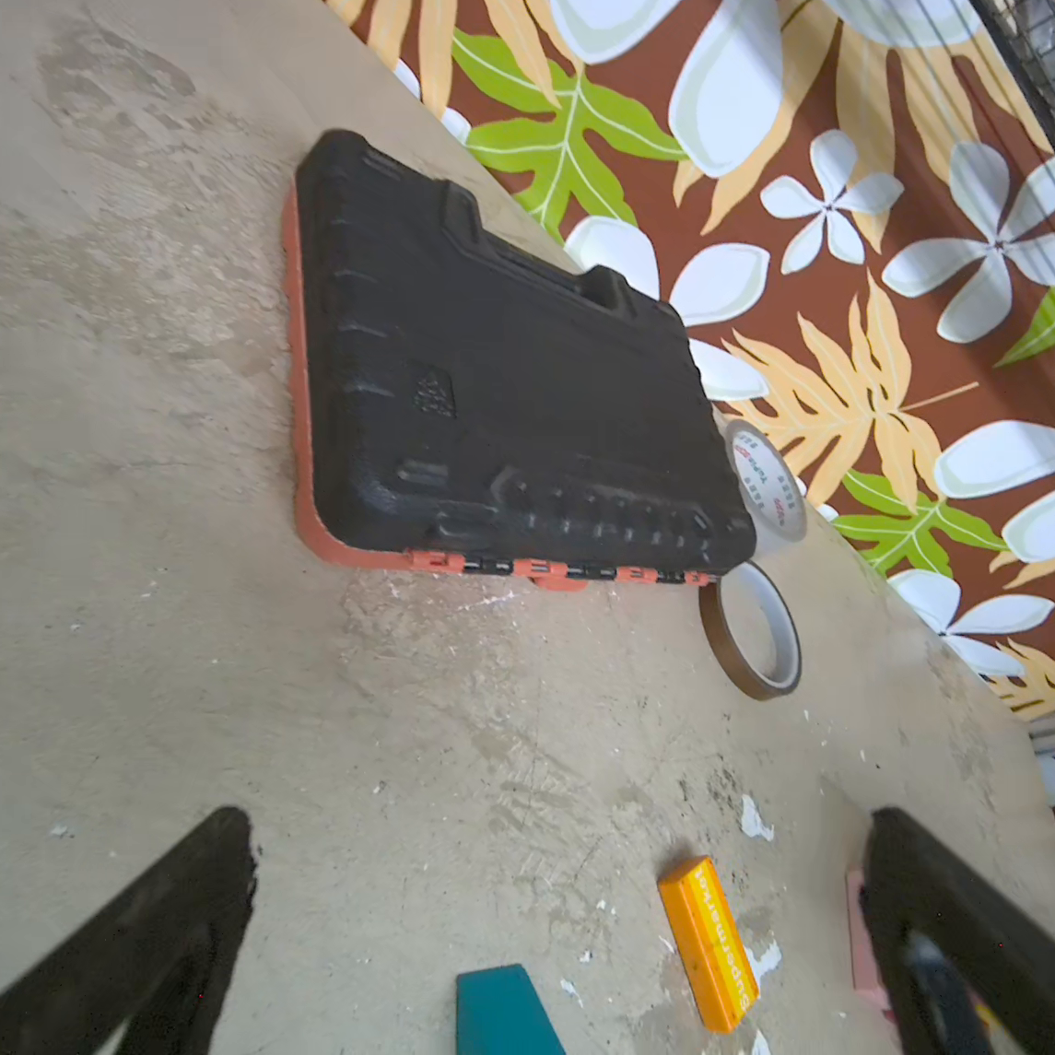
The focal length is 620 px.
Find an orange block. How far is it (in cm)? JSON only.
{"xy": [724, 988], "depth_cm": 27.4}
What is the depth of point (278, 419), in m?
0.27
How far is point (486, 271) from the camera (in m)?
0.31
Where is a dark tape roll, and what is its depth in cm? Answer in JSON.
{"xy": [774, 680], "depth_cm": 42.6}
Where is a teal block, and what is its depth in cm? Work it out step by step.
Position in the image: (503, 1011)
Endpoints: (457, 1009), (544, 1009)
Span in pixels = 544 − 457 = 87 px
True span ≈ 3.0 cm
Depth = focal length × true span ÷ span in pixels = 620 × 3.0 ÷ 87 = 21.4 cm
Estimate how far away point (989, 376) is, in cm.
54.0
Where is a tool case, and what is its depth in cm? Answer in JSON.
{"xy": [509, 442], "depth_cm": 26.9}
